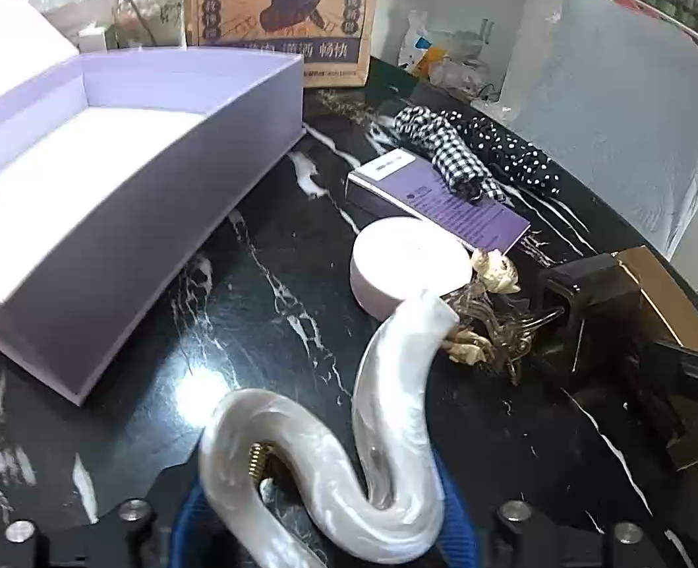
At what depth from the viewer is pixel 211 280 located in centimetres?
17.2

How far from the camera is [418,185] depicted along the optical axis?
0.209 metres

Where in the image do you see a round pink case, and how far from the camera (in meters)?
(408, 270), 0.158 meters

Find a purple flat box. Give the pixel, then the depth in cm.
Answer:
(448, 204), 20.1 cm

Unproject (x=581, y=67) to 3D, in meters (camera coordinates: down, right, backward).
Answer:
(-0.441, 0.465, -0.627)

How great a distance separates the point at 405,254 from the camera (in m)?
0.163

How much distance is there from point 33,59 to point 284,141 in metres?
0.245

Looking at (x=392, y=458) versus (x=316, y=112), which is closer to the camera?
(x=392, y=458)

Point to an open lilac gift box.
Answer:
(79, 223)

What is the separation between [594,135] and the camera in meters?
0.645

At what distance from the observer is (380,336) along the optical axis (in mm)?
114

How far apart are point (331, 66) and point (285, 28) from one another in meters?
0.056

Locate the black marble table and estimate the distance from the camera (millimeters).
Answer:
(257,289), 171 millimeters

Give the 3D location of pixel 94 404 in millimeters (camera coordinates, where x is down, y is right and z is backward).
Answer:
(44, -96, -125)

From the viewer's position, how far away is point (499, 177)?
0.260 meters

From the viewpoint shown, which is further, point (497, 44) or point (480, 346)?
point (497, 44)

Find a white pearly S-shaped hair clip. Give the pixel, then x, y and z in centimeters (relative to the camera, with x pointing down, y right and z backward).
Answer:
(323, 474), at (4.5, -0.6, -8.8)

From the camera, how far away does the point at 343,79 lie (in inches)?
13.04

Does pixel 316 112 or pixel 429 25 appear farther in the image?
pixel 429 25

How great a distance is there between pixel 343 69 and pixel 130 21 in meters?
0.251

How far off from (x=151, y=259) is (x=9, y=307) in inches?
2.70

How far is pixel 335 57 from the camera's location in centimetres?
31.4
